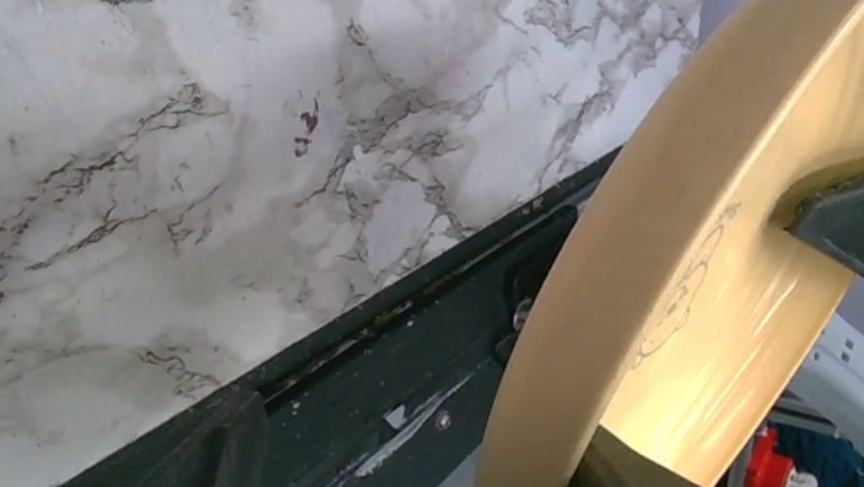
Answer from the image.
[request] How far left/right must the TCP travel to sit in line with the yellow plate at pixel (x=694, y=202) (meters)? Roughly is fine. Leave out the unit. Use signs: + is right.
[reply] +0.04
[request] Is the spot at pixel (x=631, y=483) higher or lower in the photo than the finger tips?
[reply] lower
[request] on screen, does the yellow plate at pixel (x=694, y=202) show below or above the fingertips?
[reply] above
